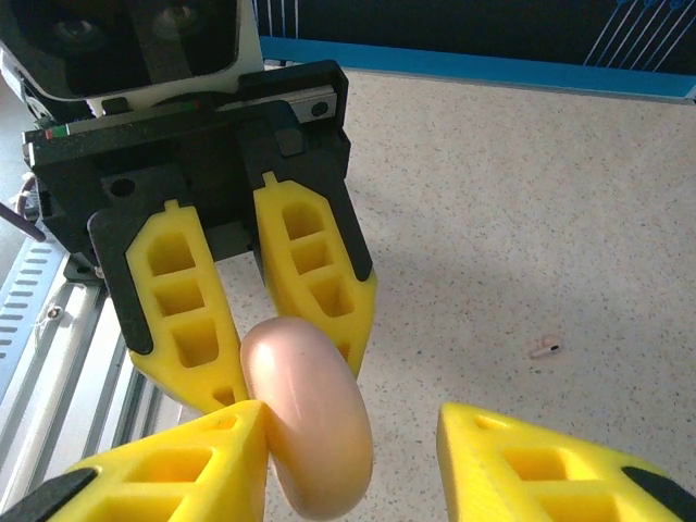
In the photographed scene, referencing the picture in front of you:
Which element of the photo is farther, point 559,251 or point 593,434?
point 559,251

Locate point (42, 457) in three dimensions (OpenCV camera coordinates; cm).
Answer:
(-22.1, 13.8, 30.3)

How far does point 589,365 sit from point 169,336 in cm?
38.4

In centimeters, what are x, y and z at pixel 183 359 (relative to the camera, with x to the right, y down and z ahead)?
(-4.1, 2.3, 10.5)

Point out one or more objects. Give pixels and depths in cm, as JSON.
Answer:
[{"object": "case", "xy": [310, 425], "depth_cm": 8.4}]

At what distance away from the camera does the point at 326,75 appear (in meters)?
0.137

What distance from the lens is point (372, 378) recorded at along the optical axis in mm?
354

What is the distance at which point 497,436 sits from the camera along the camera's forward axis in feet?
0.238

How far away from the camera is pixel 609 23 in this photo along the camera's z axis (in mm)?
586

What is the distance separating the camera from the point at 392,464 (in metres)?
0.321

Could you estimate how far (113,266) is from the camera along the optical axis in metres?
0.103

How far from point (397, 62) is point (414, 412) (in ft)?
1.593

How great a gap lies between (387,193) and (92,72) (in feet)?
1.266

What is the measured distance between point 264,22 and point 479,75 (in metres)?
0.312

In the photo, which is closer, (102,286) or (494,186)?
(102,286)

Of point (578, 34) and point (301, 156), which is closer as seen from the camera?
point (301, 156)

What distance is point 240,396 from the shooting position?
10.4cm

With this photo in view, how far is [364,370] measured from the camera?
0.357 meters
